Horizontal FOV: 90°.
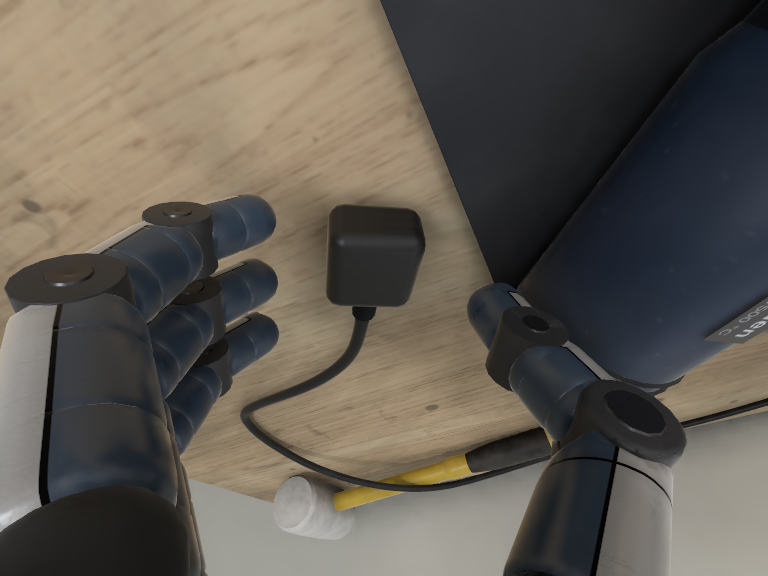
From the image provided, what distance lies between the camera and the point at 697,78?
0.11 metres

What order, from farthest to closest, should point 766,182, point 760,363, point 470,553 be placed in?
point 470,553
point 760,363
point 766,182

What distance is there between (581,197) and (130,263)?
167 millimetres

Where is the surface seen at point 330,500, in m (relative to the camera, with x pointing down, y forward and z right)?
(0.240, 0.431, -0.060)

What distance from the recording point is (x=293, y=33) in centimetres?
12.1

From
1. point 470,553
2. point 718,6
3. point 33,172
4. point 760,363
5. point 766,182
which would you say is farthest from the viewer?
point 470,553

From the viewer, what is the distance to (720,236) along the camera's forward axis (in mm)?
104

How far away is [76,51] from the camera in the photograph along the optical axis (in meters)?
0.12

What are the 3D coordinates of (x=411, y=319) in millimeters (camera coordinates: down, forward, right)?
(20, 238, 17)

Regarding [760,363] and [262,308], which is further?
[760,363]

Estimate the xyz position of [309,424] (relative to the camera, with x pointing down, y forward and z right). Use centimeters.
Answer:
(12.2, 34.2, -6.7)

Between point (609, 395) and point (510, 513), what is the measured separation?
18.99 inches

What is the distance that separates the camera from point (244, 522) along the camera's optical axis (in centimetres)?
62.9

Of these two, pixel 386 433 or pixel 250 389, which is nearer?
pixel 250 389

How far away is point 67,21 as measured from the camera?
4.46 inches

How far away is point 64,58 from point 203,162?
4.8cm

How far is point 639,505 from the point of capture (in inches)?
2.63

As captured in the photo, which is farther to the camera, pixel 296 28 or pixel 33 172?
pixel 33 172

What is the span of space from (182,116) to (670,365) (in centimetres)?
19.4

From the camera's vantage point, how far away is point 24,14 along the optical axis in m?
0.11

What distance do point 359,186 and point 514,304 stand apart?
8.3 centimetres

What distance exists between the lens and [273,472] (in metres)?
0.43

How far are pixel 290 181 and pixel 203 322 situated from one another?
0.255 ft
